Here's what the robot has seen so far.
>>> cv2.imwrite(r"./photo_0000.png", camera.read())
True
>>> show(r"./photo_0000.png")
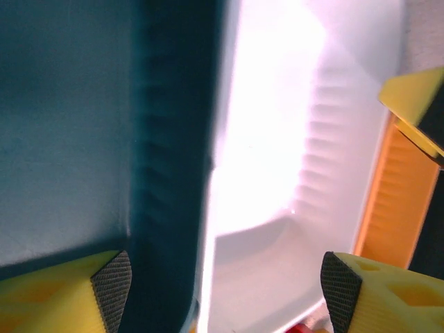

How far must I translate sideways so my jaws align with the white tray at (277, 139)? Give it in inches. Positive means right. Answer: +1.7
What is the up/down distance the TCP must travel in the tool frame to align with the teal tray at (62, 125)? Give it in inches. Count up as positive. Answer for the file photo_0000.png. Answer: +1.2
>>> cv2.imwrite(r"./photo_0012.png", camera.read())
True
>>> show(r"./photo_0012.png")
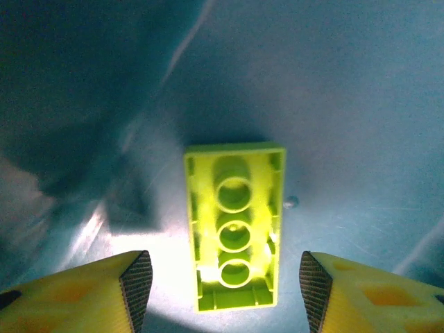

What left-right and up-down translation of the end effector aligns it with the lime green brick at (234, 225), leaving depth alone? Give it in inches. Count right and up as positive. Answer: (+0.1, +0.4)
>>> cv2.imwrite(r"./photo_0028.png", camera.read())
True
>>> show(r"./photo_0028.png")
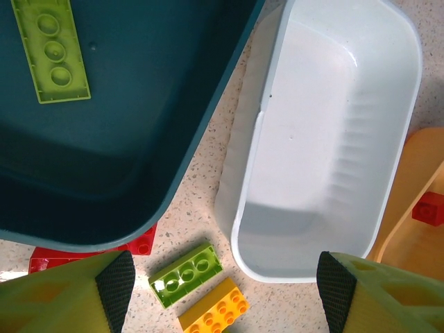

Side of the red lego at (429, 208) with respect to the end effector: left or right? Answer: right
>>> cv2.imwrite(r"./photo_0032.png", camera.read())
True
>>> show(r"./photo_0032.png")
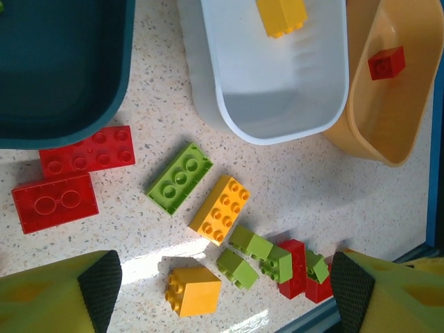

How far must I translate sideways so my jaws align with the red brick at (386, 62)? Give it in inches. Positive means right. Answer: +8.9
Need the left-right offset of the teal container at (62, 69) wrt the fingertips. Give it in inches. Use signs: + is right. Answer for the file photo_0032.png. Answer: -4.8
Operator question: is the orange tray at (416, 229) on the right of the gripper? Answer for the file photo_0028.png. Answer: Yes
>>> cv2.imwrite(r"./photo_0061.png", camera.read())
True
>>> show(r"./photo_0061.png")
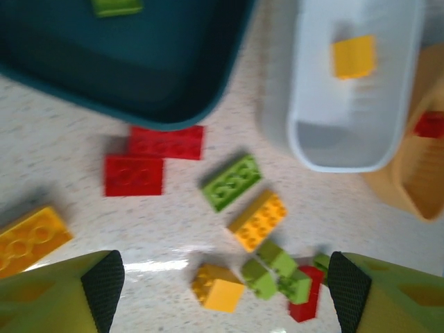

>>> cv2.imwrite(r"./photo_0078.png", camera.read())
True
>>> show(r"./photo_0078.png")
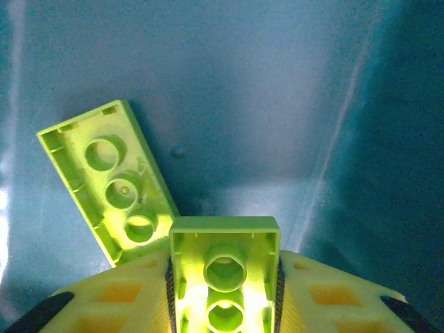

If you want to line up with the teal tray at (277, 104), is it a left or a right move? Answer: right
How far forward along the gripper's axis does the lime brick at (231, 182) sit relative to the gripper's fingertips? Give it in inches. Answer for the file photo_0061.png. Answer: 6.8
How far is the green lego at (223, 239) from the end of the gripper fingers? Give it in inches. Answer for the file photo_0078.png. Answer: 0.7
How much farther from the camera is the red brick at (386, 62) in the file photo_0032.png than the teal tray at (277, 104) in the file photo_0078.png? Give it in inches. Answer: 10.6
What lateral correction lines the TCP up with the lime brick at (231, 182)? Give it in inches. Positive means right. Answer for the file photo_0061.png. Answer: +0.2
